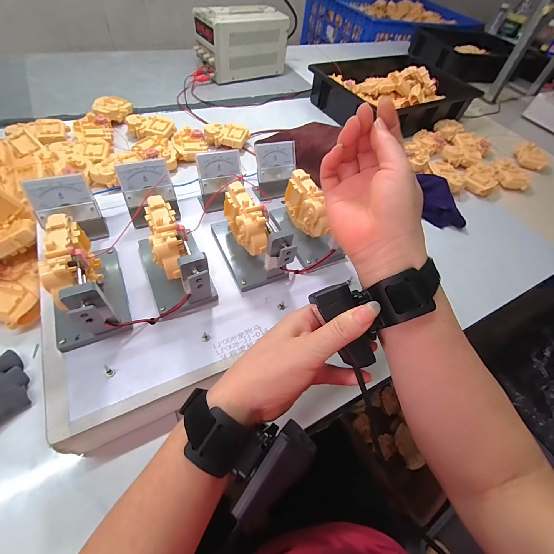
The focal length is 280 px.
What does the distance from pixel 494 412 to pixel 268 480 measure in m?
0.414

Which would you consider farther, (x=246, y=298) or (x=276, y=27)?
(x=276, y=27)

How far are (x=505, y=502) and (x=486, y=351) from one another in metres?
1.079

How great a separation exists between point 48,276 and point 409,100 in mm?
921

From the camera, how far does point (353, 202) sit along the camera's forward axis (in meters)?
0.249

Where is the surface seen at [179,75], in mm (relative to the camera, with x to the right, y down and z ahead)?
(-295, -611, 849)

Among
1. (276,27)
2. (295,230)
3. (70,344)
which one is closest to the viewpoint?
(70,344)

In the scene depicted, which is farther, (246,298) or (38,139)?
(38,139)

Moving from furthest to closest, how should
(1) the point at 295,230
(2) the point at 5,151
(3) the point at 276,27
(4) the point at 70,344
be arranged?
(3) the point at 276,27, (2) the point at 5,151, (1) the point at 295,230, (4) the point at 70,344

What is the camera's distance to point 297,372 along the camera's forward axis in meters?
0.202

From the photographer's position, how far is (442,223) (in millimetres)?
587

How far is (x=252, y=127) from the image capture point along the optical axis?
29.47 inches

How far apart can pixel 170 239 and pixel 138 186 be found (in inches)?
5.37

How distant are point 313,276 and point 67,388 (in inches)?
11.69

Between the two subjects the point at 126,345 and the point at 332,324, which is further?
the point at 126,345

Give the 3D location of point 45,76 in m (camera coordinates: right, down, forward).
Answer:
(-0.604, -0.524, 0.731)

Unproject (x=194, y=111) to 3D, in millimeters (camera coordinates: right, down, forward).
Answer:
(-215, -429, 726)

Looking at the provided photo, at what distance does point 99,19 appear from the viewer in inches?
65.30

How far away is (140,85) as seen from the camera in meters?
0.801

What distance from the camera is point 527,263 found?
1.820ft

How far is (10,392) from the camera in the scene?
301mm

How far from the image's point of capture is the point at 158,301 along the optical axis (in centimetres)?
32.2

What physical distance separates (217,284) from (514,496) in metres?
0.329
